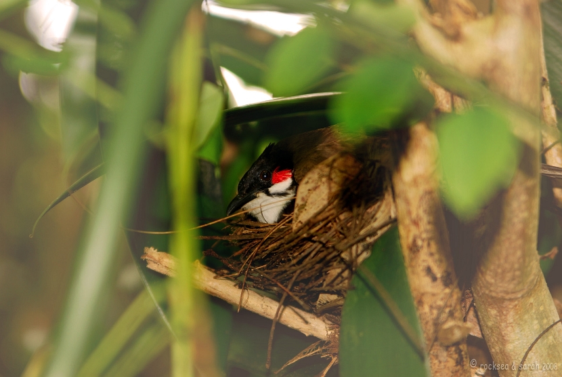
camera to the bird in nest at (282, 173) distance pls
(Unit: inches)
14.5in
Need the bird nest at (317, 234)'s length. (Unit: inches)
3.9in
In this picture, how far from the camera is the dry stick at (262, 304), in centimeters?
28.2cm
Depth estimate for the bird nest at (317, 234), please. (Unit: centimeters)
28.7cm
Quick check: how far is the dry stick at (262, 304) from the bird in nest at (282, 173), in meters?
0.113m
